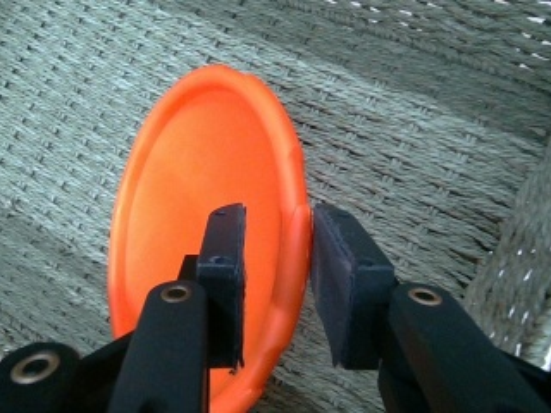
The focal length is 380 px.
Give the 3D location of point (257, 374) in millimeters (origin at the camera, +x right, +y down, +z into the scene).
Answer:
(-5, 42, 94)

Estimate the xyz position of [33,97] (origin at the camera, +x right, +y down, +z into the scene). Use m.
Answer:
(-0.165, -0.075, 0.240)

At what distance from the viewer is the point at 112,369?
60 millimetres

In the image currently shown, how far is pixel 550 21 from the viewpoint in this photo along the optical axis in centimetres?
16.7

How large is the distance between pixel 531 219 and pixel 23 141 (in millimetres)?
289

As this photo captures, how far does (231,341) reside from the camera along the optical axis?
0.07 meters

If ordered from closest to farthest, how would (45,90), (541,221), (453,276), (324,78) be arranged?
1. (541,221)
2. (453,276)
3. (324,78)
4. (45,90)

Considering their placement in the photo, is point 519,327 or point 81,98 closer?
point 519,327

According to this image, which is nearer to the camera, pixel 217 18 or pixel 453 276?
pixel 453 276

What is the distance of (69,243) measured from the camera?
0.22 m

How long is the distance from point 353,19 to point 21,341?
262 mm

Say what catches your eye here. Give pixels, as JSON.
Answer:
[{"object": "plate", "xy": [204, 172]}]

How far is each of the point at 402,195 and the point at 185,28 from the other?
16.8cm

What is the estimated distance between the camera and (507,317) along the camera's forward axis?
0.480ft

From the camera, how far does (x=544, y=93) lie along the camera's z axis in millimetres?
201

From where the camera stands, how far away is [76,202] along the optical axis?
22.3 cm

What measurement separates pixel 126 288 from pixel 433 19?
209 millimetres

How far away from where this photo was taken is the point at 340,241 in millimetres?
83
